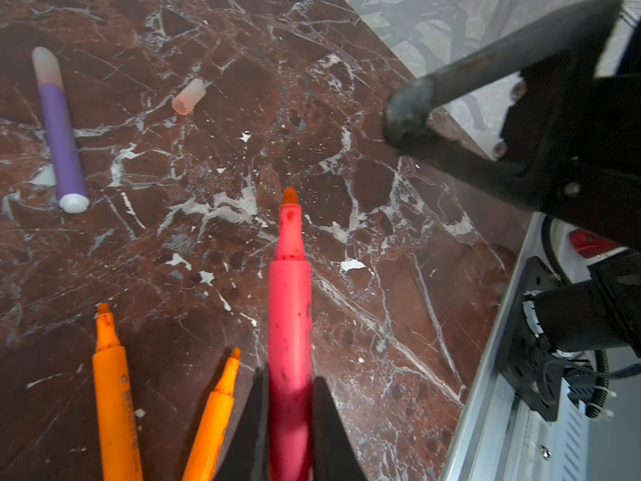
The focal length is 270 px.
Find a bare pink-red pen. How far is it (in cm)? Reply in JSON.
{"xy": [289, 269], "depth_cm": 9.0}
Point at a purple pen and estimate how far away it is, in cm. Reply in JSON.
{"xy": [70, 182], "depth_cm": 17.5}
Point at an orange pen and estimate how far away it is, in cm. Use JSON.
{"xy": [121, 456], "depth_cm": 13.2}
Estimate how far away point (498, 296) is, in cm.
32.4
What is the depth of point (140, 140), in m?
0.22
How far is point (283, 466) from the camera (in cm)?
6.5
